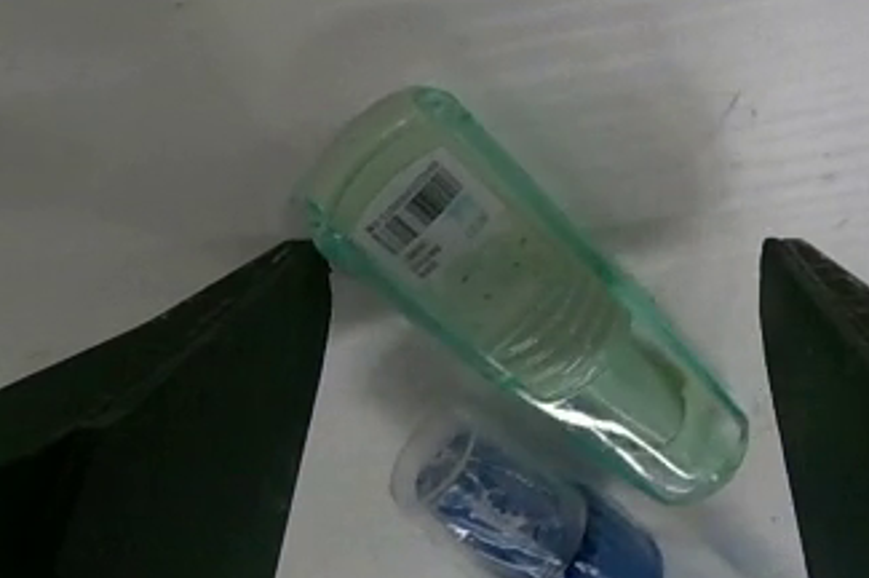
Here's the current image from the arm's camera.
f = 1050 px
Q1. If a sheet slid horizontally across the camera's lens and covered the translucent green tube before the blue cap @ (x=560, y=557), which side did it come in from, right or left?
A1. left

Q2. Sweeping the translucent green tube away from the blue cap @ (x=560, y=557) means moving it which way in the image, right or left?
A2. left

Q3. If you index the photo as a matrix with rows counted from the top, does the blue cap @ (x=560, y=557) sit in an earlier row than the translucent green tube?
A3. no

